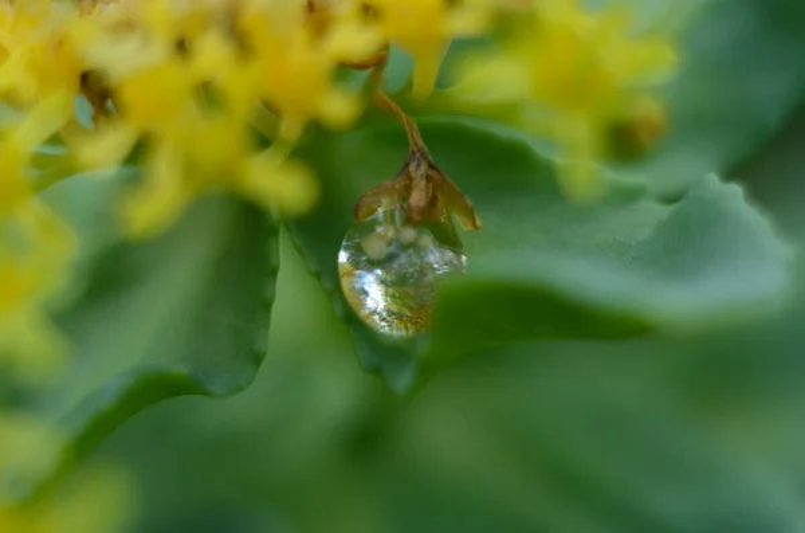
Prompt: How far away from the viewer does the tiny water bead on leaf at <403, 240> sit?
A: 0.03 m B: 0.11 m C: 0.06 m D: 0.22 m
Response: C

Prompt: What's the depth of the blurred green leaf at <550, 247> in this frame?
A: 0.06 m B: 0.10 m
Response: A

